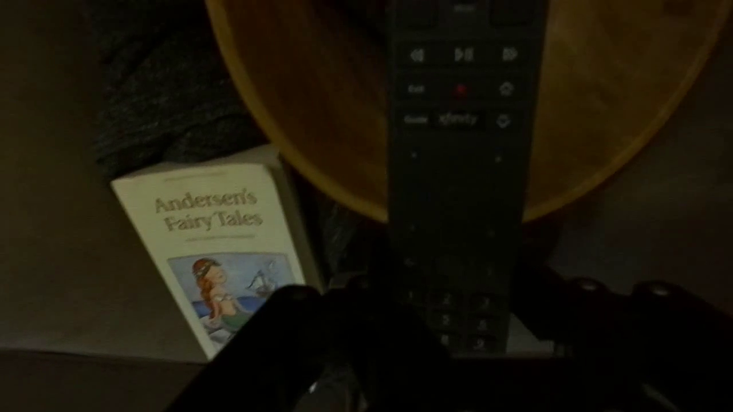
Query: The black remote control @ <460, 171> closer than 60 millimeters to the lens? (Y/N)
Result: N
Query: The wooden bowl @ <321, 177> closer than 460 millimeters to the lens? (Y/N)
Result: Y
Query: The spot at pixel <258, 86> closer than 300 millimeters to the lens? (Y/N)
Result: Y
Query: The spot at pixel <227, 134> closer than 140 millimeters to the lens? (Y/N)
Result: N
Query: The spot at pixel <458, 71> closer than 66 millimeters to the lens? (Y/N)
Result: N
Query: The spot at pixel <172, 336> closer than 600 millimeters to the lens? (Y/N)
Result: Y
